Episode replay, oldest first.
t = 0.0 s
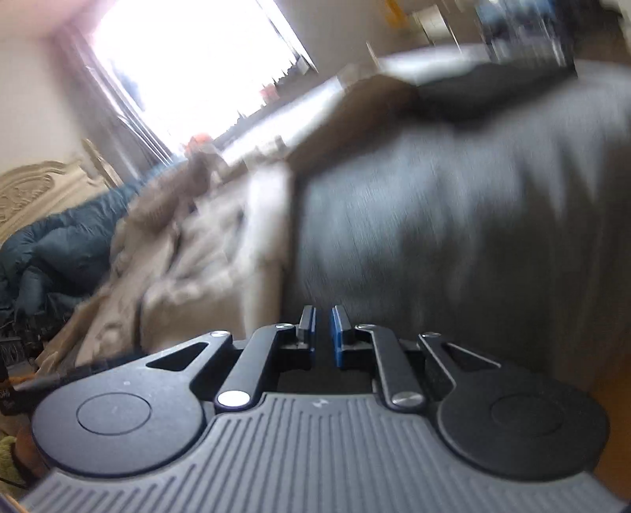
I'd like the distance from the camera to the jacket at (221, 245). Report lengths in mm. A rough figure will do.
365
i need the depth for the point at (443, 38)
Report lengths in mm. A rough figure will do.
1385
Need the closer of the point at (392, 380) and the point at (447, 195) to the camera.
point at (392, 380)
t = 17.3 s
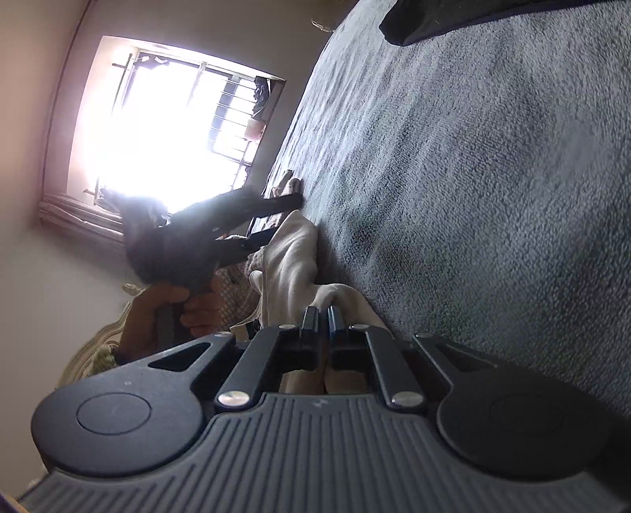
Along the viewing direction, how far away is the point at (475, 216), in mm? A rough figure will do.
102
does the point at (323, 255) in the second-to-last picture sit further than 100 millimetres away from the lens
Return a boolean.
True
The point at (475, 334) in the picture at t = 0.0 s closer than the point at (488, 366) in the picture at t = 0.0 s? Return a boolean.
False
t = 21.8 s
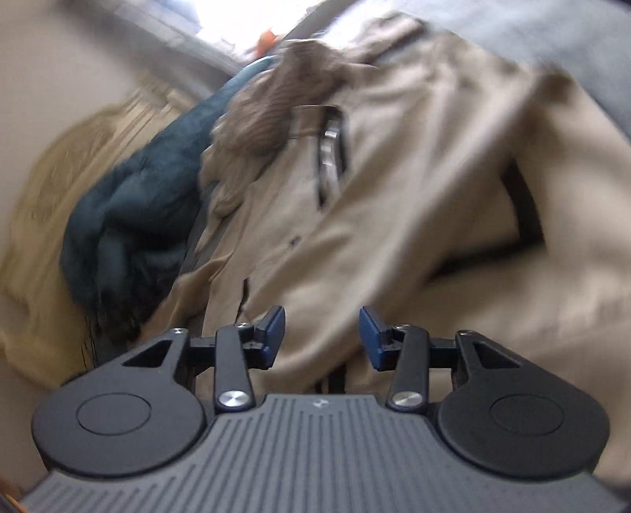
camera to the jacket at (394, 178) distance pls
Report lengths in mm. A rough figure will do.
255
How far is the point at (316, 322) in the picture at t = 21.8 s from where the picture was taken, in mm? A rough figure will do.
243
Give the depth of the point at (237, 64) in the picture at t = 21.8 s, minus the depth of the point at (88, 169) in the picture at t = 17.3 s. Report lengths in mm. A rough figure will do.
-313
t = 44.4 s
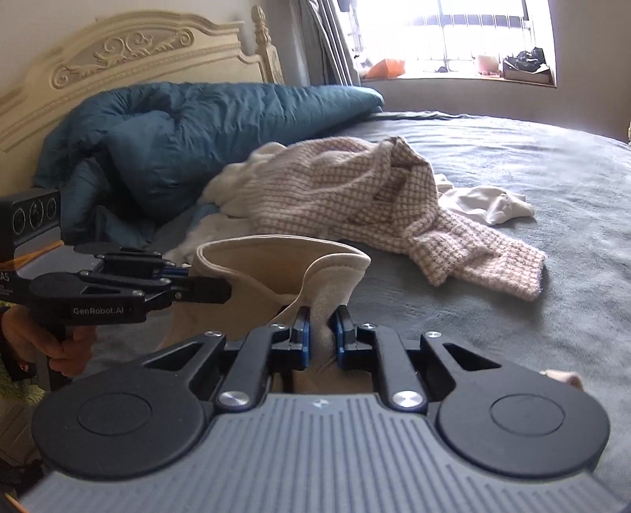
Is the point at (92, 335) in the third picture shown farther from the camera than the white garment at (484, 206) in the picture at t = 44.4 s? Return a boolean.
True
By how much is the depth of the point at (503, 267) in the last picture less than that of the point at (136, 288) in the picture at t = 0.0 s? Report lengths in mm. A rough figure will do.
129
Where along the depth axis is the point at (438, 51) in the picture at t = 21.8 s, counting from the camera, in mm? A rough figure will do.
295
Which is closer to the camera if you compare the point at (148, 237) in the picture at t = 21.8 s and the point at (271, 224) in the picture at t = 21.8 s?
point at (271, 224) in the picture at t = 21.8 s
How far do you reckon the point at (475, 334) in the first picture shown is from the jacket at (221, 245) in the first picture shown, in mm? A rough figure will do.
310
